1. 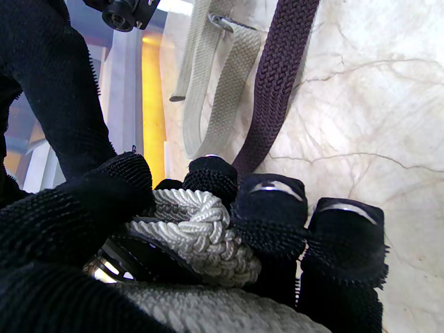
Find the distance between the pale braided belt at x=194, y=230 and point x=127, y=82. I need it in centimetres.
70.1 cm

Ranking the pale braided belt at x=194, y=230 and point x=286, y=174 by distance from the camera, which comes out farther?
Point x=286, y=174

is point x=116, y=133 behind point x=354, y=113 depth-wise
Yes

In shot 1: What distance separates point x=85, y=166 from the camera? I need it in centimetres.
8.6 cm

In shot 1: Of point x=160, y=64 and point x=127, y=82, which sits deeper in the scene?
Point x=160, y=64

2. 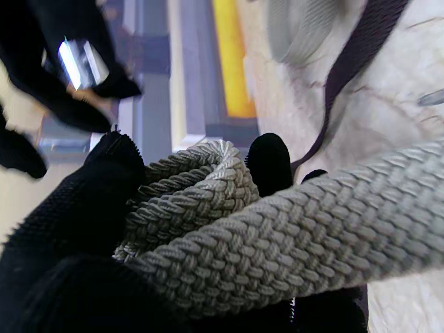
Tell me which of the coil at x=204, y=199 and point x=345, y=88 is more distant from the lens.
Point x=345, y=88

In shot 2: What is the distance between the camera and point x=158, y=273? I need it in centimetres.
6.1 cm

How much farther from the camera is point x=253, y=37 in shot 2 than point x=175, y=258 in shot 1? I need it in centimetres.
46.0 cm

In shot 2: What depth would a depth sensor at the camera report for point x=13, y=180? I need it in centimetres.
37.8 cm

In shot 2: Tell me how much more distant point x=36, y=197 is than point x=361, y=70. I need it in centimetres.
14.0 cm

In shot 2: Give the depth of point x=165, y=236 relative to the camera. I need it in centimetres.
7.6 cm

